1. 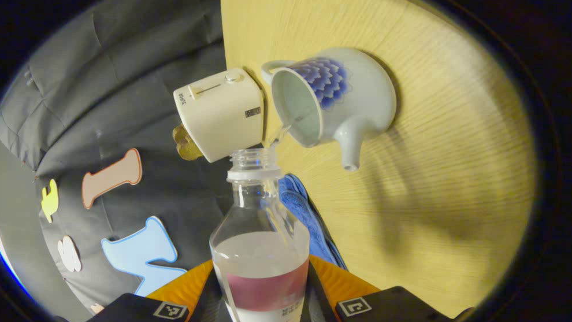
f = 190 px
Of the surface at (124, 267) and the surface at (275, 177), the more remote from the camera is the surface at (124, 267).
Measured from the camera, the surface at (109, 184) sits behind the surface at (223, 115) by 9.7 cm.
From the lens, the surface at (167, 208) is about 42.1 cm away.
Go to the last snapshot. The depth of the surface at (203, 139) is 34.0 cm.
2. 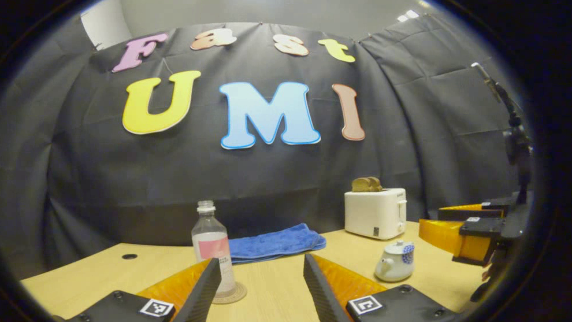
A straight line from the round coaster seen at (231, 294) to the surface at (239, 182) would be 42.6 cm long.
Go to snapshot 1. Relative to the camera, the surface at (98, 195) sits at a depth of 38.6 cm.
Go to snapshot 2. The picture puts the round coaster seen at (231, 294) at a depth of 24.2 cm.
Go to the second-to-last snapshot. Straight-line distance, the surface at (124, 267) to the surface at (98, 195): 30.8 cm.
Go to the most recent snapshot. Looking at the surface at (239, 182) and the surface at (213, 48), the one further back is the surface at (213, 48).
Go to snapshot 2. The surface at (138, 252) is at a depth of 41.0 cm.
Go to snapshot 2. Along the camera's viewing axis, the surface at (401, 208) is 49.1 cm out.
